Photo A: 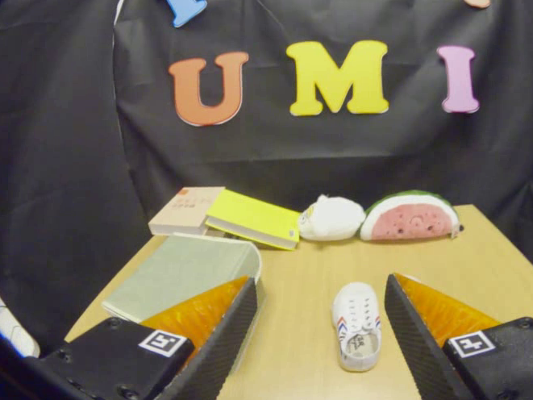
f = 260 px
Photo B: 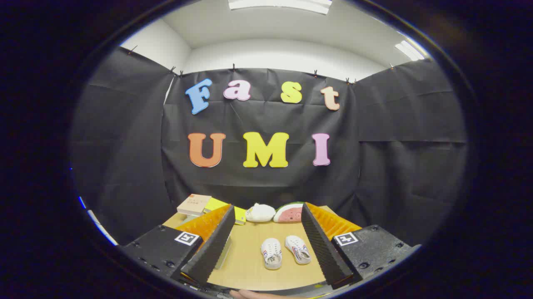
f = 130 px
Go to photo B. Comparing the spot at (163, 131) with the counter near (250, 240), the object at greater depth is the spot at (163, 131).
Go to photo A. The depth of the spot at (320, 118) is 32.5 inches.
